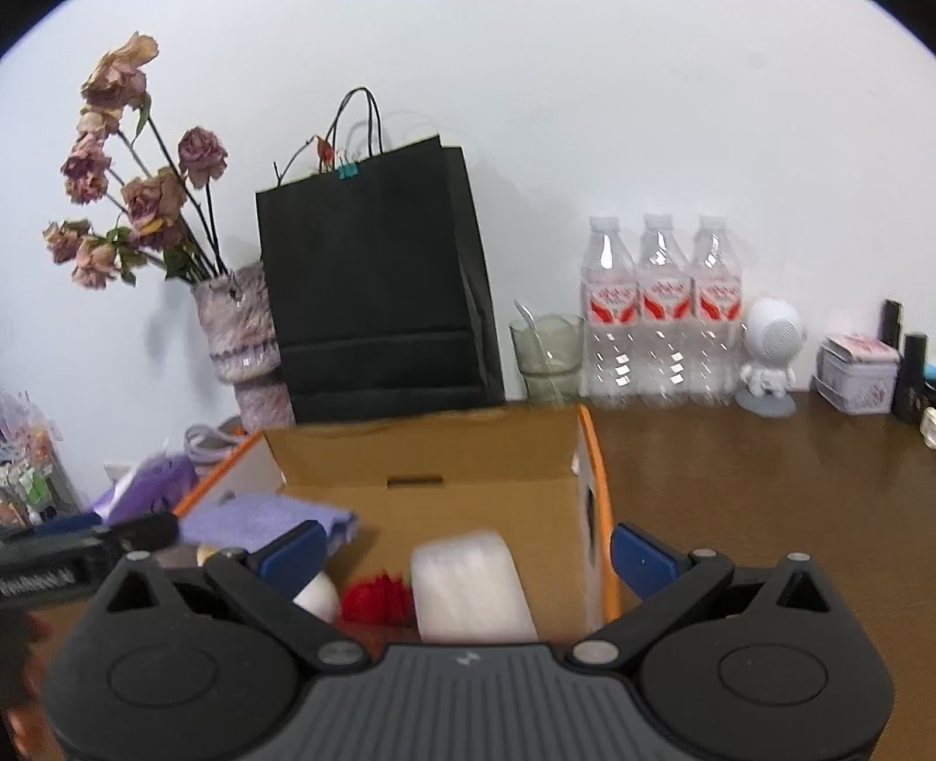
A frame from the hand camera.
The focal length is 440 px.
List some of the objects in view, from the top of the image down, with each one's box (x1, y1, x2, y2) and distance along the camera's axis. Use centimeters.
- dried flower: [178, 126, 228, 188]; 34.4 cm
- black paper bag: [257, 137, 504, 422]; 44.5 cm
- dried flower: [122, 167, 186, 249]; 35.1 cm
- clear plastic bottle: [636, 214, 691, 407]; 42.4 cm
- clear plastic bottle: [581, 217, 639, 406]; 44.8 cm
- clear plastic bottle: [687, 217, 742, 405]; 44.7 cm
- flower vase: [194, 262, 295, 432]; 49.9 cm
- white astronaut figurine: [736, 299, 806, 417]; 39.7 cm
- glass cup: [510, 314, 583, 406]; 48.8 cm
- cardboard storage box: [176, 407, 621, 642]; 40.4 cm
- purple cloth: [180, 493, 357, 554]; 29.8 cm
- red object: [342, 573, 415, 628]; 25.0 cm

